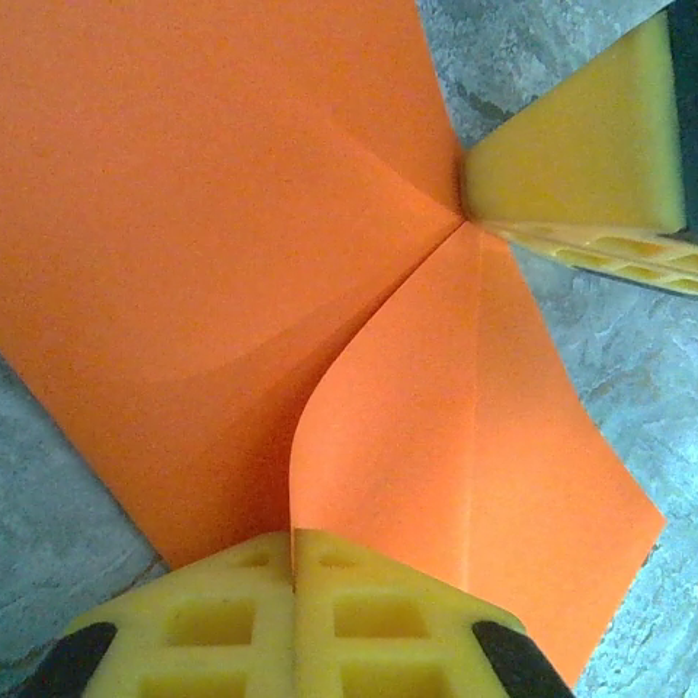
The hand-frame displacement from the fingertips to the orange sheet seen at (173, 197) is 0.7 in left, 2.2 in up and 0.8 in forward.
